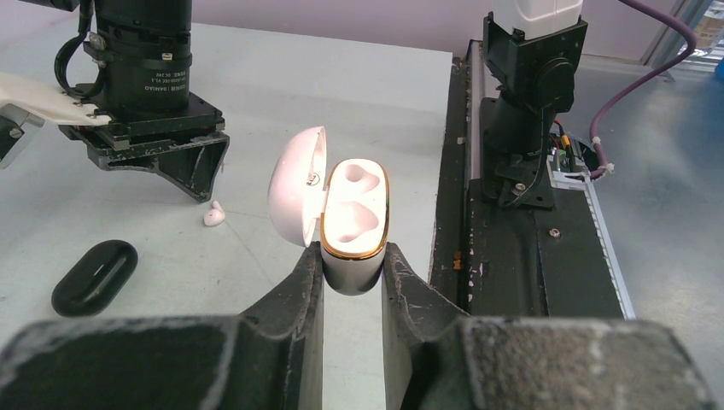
- Give me the range from the camera to the surface at (692, 270). Tell me briefly.
- About 31.7 centimeters from the camera.
- If I'm looking through this camera, how far away is the surface at (475, 96)? Answer in a sentence.
- I'd say 51.7 centimeters.
- How far back is the surface at (403, 137) relative to the surface at (43, 107), as seen by the camera? Answer in a sentence.
- I'd say 22.7 centimeters.
- What distance is the surface at (104, 25) from the camera at? Tell me briefly.
- 23.4 centimeters, roughly.
